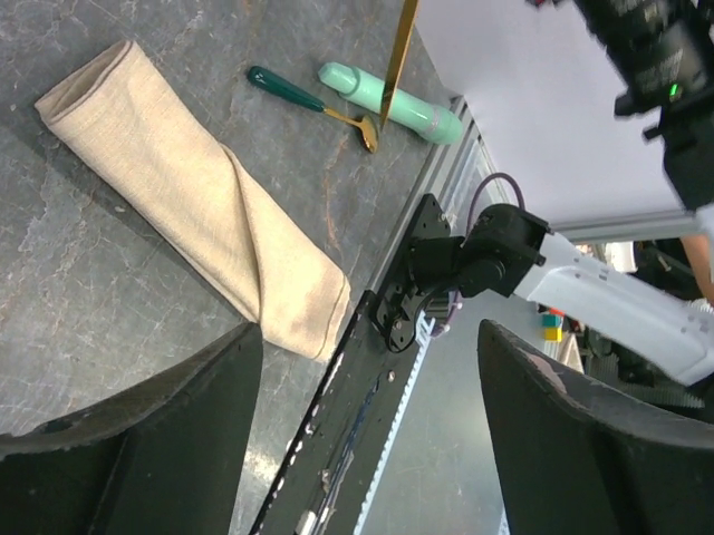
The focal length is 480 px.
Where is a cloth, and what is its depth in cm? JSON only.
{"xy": [111, 110], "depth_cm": 26.2}
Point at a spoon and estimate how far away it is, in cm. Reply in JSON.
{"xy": [262, 78], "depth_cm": 39.2}
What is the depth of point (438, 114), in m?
0.582
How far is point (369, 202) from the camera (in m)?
0.514
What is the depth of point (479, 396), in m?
0.701
